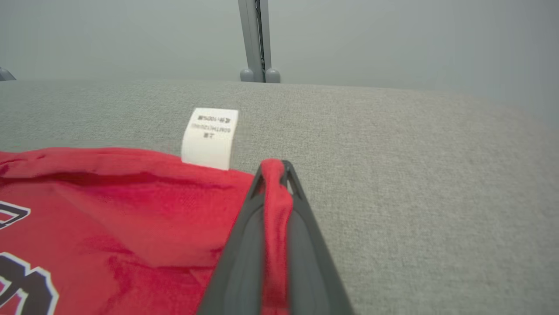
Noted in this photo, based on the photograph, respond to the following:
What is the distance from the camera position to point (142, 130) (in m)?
0.218

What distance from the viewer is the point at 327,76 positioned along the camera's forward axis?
1.805 ft

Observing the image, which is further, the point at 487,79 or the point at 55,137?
the point at 487,79

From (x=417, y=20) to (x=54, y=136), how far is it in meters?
0.618

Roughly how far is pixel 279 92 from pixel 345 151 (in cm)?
12.8

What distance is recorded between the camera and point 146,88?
0.954 ft

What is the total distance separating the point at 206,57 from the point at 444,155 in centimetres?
56.5

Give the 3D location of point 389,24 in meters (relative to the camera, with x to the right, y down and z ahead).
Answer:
(0.234, -0.273, 0.438)

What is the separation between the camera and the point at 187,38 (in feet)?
1.737

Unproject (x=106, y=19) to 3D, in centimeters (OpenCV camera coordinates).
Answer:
(-43.9, -34.5, 52.5)

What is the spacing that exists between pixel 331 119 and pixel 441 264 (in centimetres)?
15.2

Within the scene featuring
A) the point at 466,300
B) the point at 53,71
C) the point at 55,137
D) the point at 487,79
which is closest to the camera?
the point at 466,300

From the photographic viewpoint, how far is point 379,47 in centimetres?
47.5

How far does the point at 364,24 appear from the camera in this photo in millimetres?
448

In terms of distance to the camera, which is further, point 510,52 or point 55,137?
point 510,52

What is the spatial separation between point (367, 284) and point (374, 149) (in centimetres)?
11.3

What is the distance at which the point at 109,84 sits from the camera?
1.010 feet

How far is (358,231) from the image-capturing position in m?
0.141

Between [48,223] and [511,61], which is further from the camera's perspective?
[511,61]

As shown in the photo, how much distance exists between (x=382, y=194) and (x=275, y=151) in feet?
0.309

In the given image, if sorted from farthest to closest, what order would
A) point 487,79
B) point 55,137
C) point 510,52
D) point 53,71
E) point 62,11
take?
point 53,71
point 62,11
point 487,79
point 510,52
point 55,137

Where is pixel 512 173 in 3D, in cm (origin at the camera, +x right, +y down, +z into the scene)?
(20.2, 1.6, 17.3)

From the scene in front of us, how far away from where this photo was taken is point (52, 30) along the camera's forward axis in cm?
56.9
